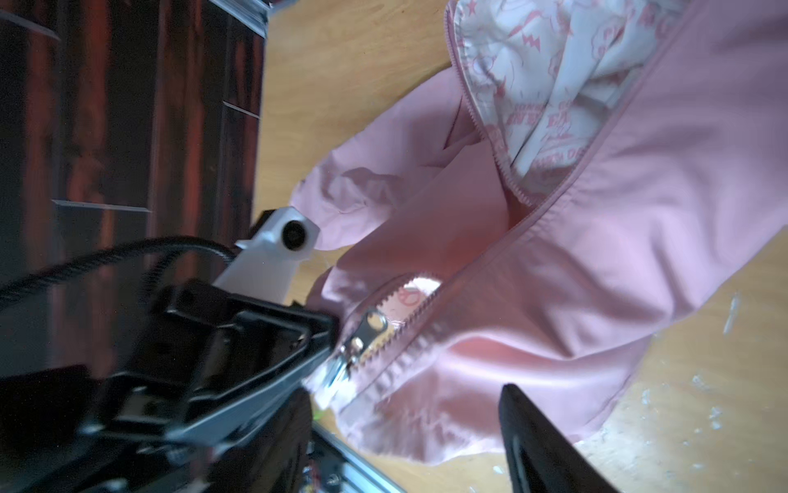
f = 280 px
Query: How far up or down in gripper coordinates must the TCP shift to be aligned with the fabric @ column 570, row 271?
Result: down by 2.1 cm
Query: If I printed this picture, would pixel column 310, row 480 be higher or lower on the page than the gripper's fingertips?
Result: lower
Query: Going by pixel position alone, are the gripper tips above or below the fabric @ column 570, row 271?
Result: below
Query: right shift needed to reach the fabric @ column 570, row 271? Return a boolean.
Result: true
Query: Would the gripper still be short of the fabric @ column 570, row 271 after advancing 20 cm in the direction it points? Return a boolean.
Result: false
